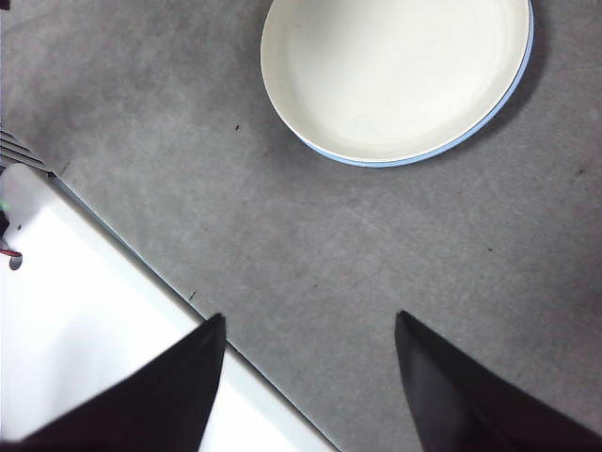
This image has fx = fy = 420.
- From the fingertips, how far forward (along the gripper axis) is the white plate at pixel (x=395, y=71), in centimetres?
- 26.3cm
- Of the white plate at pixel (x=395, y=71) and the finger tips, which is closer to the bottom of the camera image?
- the finger tips
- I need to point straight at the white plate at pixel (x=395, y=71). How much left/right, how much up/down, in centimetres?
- right 7.0cm, up 6.3cm
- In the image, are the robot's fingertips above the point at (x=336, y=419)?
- yes
